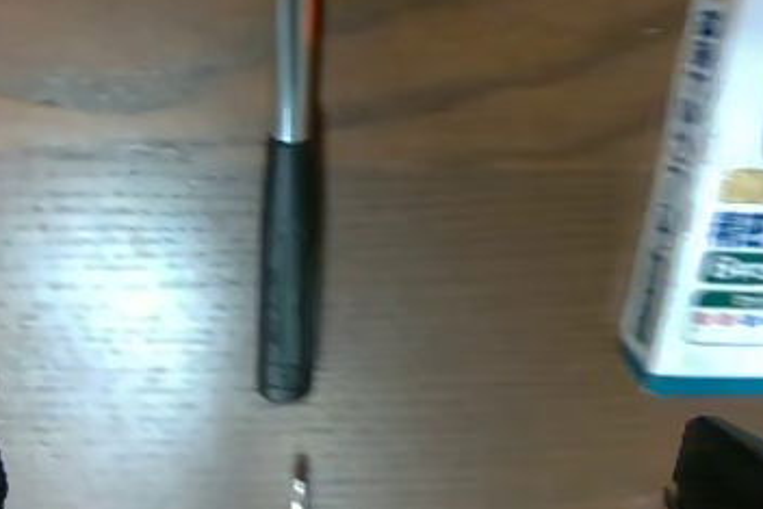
Measured only along the gripper's pointing direction, how far away from the fingertips is the black handle located at [291, 157]?
[a] 62 mm
[b] 97 mm
[c] 40 mm
[d] 26 mm
b
Relative to the gripper, is the black handle located at [291, 157] on the left?
[a] Yes
[b] No
a
